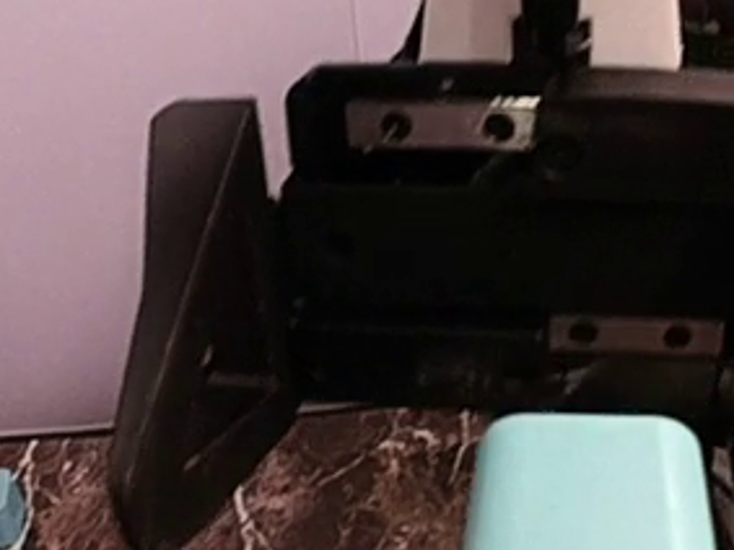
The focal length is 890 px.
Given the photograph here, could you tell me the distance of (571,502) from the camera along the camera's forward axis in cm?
8.6

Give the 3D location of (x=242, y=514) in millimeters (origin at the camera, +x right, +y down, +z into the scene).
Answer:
(-85, 157, 573)

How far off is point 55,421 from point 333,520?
33.4 centimetres

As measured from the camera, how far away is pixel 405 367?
0.178 metres

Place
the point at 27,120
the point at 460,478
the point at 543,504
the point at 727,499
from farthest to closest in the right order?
the point at 27,120, the point at 460,478, the point at 727,499, the point at 543,504

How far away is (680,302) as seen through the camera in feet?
0.536

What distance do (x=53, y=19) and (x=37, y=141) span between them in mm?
95

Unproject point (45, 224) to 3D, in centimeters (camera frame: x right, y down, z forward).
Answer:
(-25.9, -4.2, 68.5)

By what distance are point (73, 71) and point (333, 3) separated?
19.9cm

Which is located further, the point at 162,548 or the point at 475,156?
the point at 475,156

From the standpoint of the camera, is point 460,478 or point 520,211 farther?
point 460,478

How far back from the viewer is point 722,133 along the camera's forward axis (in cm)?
14.1

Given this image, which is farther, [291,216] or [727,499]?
[727,499]

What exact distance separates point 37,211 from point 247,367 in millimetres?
580

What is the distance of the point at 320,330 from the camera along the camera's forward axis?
0.586 ft

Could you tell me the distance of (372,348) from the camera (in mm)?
178

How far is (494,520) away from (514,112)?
0.300 ft

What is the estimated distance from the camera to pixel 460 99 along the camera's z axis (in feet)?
0.533

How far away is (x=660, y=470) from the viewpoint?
8.7 cm

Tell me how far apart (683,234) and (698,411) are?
0.037 metres

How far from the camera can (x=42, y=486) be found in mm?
622

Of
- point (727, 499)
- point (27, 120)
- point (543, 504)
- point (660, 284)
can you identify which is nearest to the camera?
point (543, 504)

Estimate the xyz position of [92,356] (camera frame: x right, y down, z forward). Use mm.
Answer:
(-236, 67, 737)
